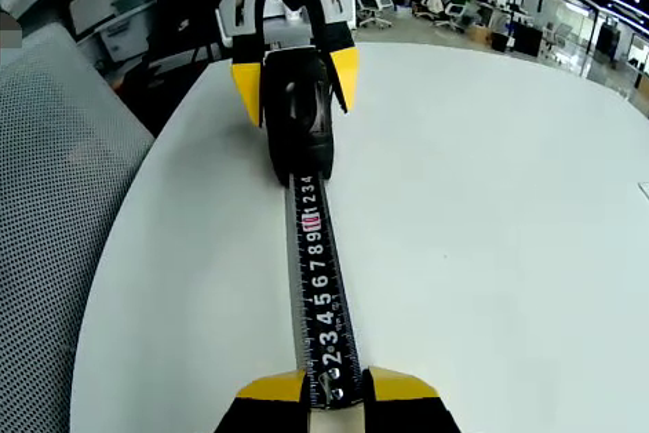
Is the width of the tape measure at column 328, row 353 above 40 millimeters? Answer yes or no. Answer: No
